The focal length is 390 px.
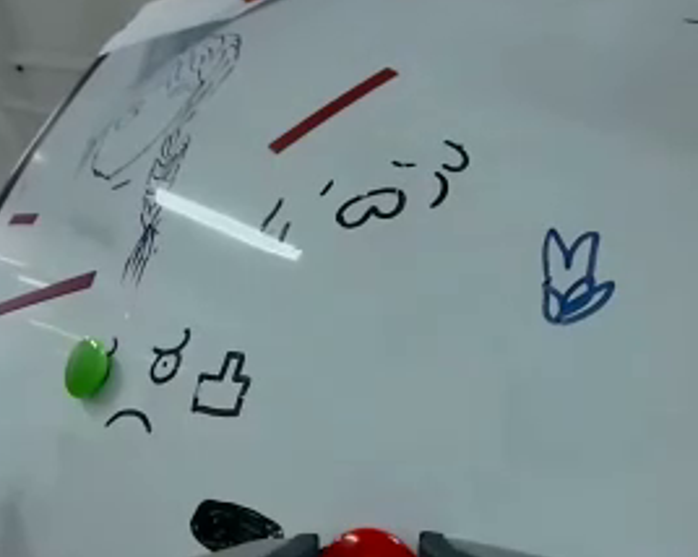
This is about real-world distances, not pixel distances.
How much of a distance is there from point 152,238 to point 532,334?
0.632 ft

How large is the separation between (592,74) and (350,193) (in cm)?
13.5

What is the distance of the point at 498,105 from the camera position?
0.173 m

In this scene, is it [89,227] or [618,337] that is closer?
[618,337]

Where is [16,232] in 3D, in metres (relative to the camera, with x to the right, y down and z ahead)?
(-0.292, -0.049, 0.296)

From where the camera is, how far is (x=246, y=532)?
11.0 cm

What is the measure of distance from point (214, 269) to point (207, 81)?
0.192 m

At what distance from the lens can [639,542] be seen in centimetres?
7.4

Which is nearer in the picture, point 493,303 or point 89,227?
point 493,303

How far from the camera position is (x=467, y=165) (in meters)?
0.159

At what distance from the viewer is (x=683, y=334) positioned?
98mm

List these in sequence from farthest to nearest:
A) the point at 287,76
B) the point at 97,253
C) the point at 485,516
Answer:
the point at 287,76 > the point at 97,253 > the point at 485,516

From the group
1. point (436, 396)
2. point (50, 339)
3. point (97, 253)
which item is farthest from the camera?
point (97, 253)

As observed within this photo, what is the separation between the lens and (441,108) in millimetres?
183

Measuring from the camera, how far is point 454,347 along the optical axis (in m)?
0.121

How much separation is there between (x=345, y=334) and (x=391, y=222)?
4.9 cm

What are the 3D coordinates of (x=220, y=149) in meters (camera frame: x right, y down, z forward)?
(-0.076, -0.077, 0.227)

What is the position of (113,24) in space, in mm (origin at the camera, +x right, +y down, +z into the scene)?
(-1731, -1915, 2507)

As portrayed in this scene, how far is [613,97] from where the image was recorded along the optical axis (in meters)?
0.156

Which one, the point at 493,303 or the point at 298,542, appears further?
the point at 493,303

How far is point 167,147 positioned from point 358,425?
229mm

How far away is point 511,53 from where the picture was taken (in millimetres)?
192

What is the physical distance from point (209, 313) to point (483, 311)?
0.111m
